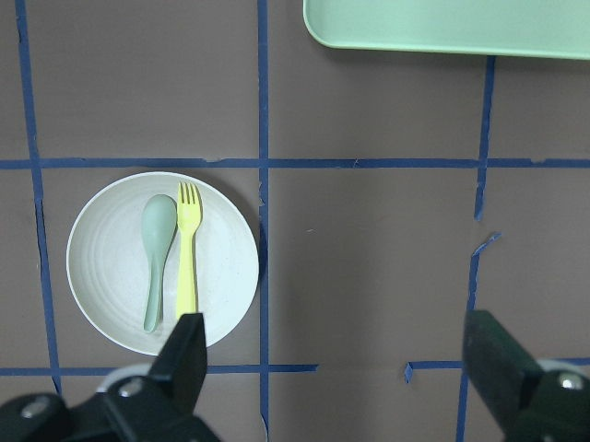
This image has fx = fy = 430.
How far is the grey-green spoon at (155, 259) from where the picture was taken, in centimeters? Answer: 45.7 centimeters
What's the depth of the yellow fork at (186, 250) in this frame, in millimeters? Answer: 456 millimeters
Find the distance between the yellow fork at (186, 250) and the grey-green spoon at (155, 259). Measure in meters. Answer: 0.035 meters
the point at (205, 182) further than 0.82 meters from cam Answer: No
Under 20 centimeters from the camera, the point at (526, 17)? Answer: No
